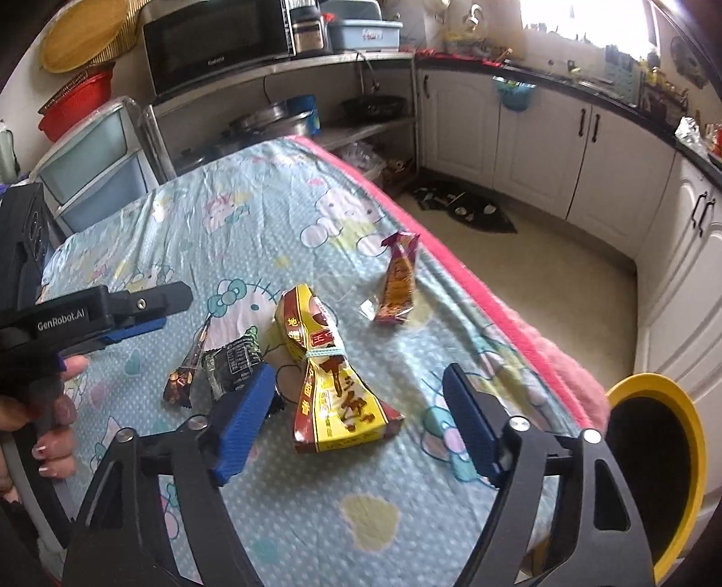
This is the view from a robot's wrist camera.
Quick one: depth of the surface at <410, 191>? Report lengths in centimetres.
approx. 139.4 cm
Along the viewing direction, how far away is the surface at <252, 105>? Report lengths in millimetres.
approx. 946 mm
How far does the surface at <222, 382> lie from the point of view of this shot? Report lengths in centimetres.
approx. 15.5 cm
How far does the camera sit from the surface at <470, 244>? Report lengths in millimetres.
approx. 1097 mm
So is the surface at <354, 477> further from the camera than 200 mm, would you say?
no
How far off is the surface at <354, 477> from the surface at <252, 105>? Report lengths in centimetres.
approx. 133.4 cm
